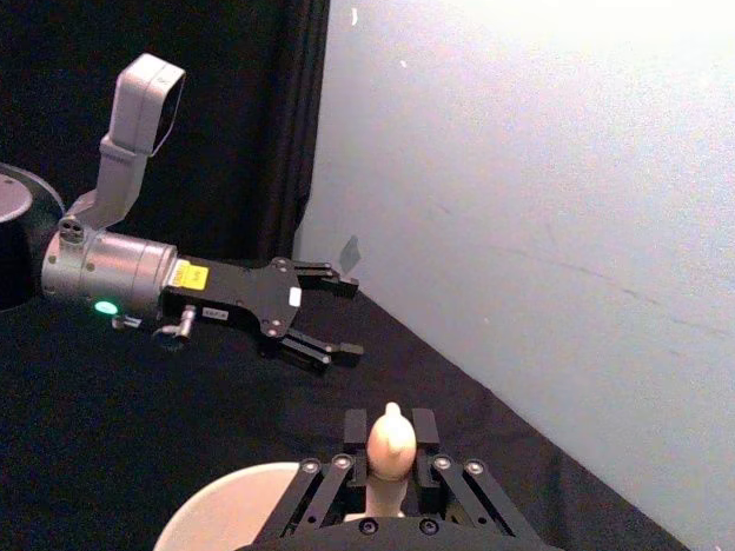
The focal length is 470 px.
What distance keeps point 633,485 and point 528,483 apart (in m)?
0.10

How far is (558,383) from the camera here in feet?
1.59

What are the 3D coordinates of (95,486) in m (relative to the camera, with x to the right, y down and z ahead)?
(-0.190, 0.148, 0.321)

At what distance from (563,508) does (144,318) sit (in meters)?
0.37

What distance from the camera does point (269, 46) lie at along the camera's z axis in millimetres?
900

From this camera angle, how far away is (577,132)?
466 mm

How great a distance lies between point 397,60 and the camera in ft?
2.36

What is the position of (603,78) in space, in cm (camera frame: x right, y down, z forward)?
(22.7, -19.0, 44.2)

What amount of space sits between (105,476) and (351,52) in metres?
0.76

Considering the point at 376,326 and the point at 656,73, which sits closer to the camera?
the point at 656,73

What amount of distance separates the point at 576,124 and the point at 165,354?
490mm

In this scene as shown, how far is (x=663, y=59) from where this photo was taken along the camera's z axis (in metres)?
0.40

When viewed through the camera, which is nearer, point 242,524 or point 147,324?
point 242,524

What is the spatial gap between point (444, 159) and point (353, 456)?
54.6cm

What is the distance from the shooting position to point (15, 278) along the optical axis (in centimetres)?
30.8

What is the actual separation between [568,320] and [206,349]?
1.287 ft

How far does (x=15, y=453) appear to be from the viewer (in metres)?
0.33

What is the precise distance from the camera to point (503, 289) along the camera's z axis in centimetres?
54.8

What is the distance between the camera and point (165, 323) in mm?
351

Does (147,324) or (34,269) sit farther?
(147,324)

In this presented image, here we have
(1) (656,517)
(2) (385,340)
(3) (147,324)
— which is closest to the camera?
(3) (147,324)

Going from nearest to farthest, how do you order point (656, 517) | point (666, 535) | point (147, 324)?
point (147, 324) < point (666, 535) < point (656, 517)

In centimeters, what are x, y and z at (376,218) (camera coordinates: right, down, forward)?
(1.5, -9.5, 77.3)
